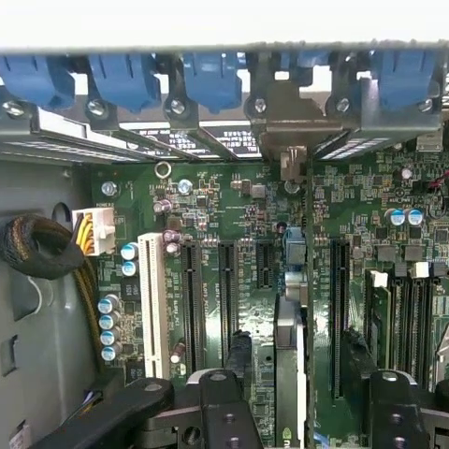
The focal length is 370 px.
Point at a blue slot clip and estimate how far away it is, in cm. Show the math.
Pixel: (210, 75)
Opposite edges: (185, 83), (241, 80)
Apparent span = √((241 - 185)² + (83 - 80)²) = 56 px
Actual span ≈ 1.2 cm
Depth = focal length × actual span / apparent span = 370 × 1.2 / 56 = 7.9 cm
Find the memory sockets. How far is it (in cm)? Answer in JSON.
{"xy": [412, 318], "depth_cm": 20.6}
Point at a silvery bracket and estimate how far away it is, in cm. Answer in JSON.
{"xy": [290, 131], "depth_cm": 9.3}
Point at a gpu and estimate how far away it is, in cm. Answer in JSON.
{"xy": [293, 327], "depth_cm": 14.2}
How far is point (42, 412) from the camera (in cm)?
16.8
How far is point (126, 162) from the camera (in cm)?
19.0
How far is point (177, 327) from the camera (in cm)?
20.7
